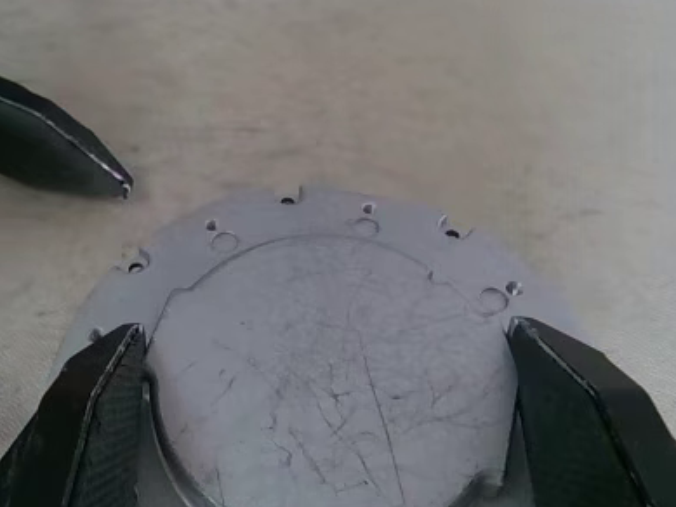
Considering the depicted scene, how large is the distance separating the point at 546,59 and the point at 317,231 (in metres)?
0.13

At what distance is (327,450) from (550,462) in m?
0.03

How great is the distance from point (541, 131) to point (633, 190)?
0.097 ft

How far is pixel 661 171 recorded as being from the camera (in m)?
0.19

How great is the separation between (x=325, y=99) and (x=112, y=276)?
4.27 inches

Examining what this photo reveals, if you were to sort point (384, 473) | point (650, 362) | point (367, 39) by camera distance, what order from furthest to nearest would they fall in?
point (367, 39)
point (650, 362)
point (384, 473)

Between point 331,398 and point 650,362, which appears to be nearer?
point 331,398

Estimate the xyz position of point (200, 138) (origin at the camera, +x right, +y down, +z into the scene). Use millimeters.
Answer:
(-40, -34, 196)

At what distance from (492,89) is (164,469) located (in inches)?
6.08

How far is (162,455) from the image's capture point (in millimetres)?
99

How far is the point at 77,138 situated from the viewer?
6.62 inches

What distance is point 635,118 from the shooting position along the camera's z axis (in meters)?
0.20

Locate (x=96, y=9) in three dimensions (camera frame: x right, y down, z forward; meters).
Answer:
(-0.084, -0.085, 0.229)

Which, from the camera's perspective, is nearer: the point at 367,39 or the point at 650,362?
the point at 650,362

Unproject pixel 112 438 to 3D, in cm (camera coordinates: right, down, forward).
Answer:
(-2.8, 2.3, 8.3)

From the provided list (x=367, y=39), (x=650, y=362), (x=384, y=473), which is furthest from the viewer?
(x=367, y=39)

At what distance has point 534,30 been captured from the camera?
0.734ft

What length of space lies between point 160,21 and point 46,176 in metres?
0.08

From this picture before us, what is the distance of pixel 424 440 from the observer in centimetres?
9.8

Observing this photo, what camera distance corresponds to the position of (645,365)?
0.508 feet

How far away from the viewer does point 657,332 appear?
0.522 ft

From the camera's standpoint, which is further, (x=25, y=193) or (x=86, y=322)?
(x=25, y=193)

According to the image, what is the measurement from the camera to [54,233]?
181 mm
